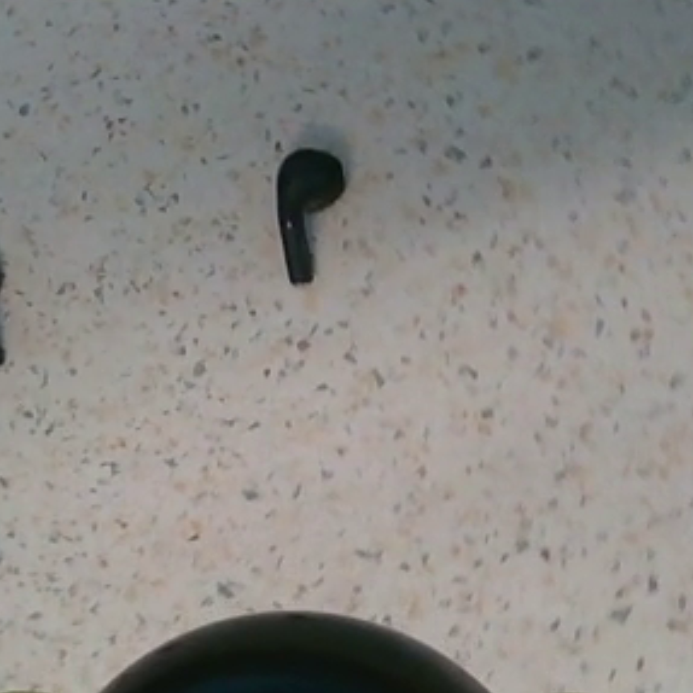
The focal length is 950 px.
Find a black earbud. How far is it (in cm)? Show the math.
Pixel: (310, 184)
Opposite edges: (311, 150), (311, 281)
Size in the image = 281 − 150 = 131 px
Physical size ≈ 3.1 cm
Depth = focal length × physical size ÷ size in the image = 950 × 3.1 ÷ 131 = 22.5 cm
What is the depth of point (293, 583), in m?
0.24
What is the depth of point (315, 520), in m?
0.24
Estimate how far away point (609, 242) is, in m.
0.21
